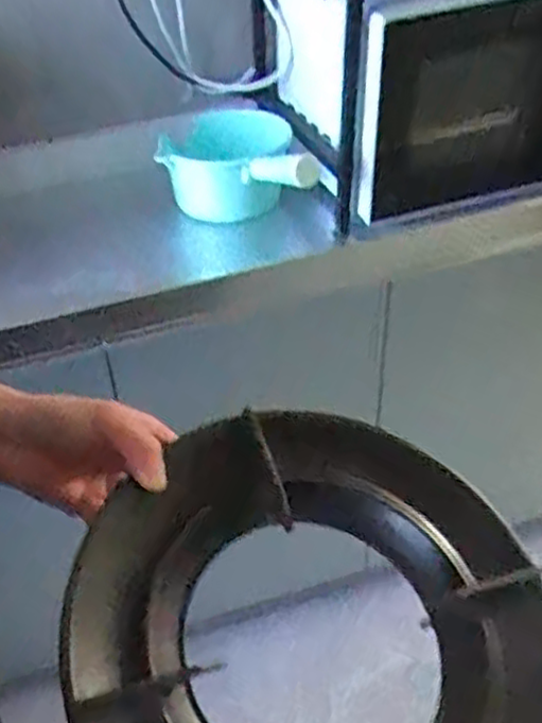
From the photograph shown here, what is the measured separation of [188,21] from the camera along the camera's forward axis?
1.06m

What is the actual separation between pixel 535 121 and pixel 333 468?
0.72 meters

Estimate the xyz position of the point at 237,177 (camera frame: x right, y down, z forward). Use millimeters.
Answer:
(-44, -223, 962)

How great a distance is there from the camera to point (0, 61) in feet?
3.36

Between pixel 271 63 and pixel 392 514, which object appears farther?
pixel 271 63

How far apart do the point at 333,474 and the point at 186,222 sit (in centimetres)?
66.4

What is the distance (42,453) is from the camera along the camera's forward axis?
411 mm

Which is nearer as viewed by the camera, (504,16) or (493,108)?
(504,16)

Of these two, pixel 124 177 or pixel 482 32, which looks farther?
pixel 124 177

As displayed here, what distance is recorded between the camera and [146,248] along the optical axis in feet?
3.32

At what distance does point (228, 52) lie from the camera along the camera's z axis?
1.09m

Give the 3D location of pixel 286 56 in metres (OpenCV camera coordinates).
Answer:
(0.018, -0.399, 1.051)

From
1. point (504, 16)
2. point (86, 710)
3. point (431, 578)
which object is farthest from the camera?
point (504, 16)

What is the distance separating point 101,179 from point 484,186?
20.61 inches

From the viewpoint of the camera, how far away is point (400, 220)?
0.99 metres

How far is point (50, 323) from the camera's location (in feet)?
2.98

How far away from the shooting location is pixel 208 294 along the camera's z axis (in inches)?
36.59

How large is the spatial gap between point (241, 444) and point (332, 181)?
0.61 m

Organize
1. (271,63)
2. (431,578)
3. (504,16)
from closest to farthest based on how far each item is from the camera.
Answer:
(431,578)
(504,16)
(271,63)

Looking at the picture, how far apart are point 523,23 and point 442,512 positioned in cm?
64.9

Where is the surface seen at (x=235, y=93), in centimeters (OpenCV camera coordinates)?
(-5.2, -37.6, 111.8)

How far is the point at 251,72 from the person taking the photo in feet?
3.69

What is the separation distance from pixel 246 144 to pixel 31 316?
1.198ft
